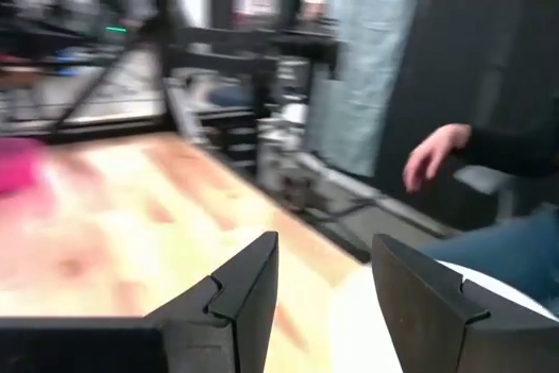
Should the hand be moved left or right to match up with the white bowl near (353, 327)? I'd say right.
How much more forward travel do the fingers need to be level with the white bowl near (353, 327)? The white bowl near (353, 327): 0.126 m.
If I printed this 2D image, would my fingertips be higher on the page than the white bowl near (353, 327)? Yes.
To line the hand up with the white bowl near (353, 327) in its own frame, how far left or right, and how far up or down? The gripper should go 0.034 m right and 0.139 m down.
